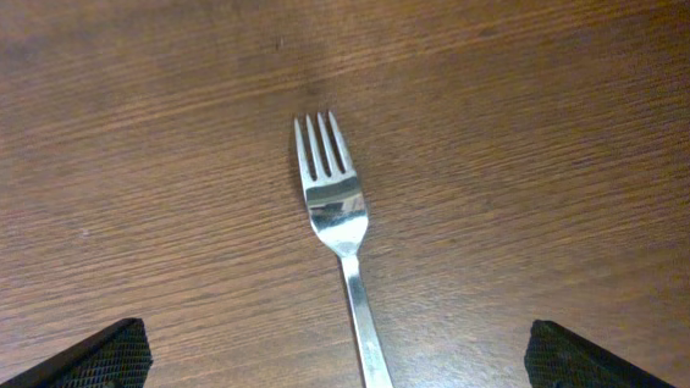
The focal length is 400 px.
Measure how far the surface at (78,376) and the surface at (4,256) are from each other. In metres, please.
Roughly 0.156 m in a straight line.
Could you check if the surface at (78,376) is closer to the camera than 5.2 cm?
No.
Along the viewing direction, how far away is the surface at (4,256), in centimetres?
I'd estimate 17.9 cm.
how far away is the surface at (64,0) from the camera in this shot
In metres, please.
Estimated at 0.179 m.
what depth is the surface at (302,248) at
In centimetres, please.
I'd estimate 19.1 cm.
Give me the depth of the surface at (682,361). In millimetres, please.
That's 209 mm.
